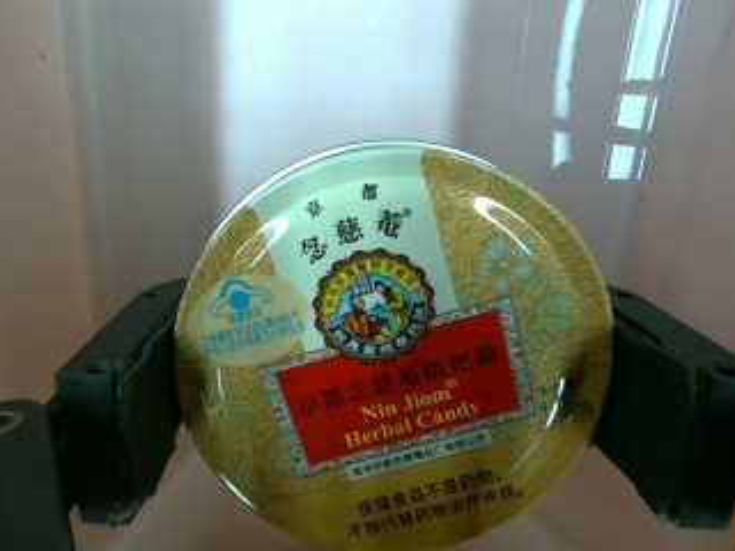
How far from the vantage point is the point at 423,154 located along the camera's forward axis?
63 mm

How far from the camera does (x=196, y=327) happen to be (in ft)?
0.218

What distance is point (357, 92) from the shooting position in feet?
0.391

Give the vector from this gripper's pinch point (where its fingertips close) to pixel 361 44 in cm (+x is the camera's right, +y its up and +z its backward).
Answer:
(-0.3, 6.0, -0.3)

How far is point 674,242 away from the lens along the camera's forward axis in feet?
0.441

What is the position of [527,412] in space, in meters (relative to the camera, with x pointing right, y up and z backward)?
(0.022, -0.019, -0.071)

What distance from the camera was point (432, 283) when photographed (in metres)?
0.065

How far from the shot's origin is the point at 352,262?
64 millimetres

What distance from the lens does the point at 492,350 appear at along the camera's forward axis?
0.068 m

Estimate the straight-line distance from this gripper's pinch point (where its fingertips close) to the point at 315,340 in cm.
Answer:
4.7

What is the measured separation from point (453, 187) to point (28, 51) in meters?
0.108

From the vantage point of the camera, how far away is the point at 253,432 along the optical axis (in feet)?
0.225

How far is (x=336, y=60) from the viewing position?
117 millimetres

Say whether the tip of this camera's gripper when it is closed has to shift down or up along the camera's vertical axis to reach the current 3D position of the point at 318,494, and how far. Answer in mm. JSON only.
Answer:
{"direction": "down", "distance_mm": 25}

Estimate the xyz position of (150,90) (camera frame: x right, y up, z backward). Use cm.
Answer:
(-5.1, 4.4, -11.5)

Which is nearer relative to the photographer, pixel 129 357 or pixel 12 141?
pixel 129 357

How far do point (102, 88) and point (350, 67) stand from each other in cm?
5.9

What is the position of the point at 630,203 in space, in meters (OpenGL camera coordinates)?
(0.066, 0.018, -0.131)

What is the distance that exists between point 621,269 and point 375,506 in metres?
0.099

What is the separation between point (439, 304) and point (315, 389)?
20mm

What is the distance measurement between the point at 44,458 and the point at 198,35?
3.82 inches

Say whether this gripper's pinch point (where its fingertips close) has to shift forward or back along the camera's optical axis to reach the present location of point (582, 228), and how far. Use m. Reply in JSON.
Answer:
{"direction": "forward", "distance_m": 0.020}

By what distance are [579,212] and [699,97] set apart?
0.119 ft

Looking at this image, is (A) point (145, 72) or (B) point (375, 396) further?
(A) point (145, 72)

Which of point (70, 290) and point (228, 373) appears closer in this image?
point (228, 373)
